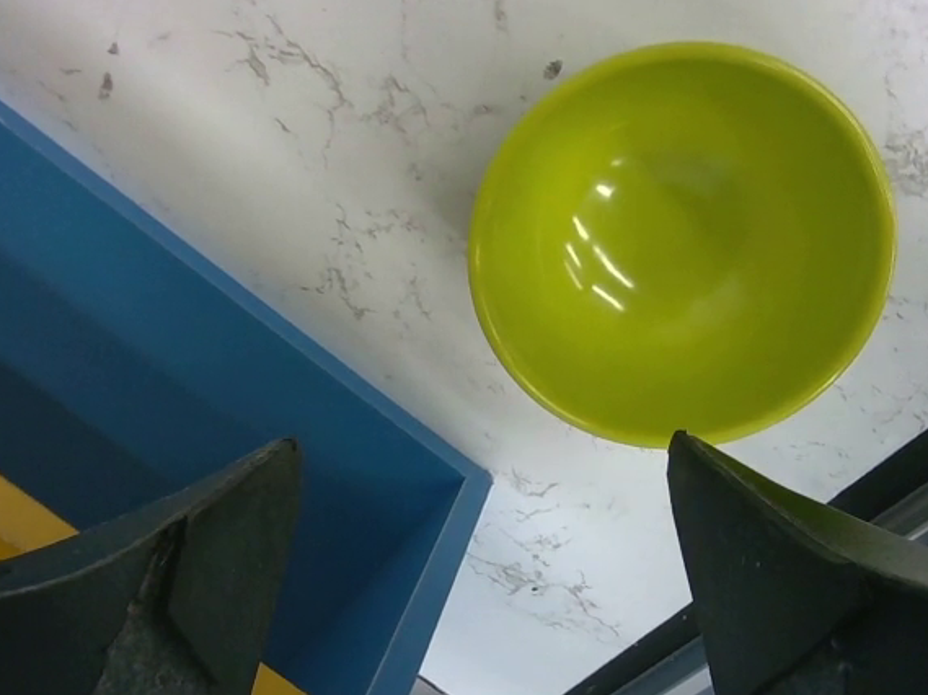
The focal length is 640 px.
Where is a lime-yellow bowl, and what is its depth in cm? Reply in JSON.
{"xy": [682, 227], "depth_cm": 20.7}
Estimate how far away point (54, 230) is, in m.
0.271
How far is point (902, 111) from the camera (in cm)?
19.4
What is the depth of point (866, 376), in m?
0.229
